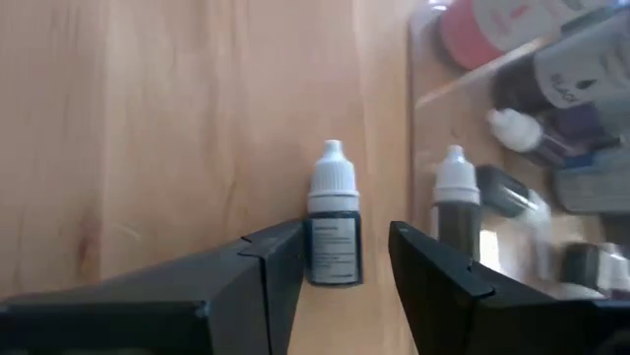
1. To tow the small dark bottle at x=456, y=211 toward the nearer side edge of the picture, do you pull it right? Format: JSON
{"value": "yes"}
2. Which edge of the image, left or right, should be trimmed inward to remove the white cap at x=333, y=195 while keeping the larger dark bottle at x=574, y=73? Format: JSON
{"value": "left"}
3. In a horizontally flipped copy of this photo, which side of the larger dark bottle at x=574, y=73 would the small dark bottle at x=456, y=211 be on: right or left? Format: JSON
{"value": "right"}
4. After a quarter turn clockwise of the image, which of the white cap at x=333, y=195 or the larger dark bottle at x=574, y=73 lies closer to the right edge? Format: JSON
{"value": "the larger dark bottle"}
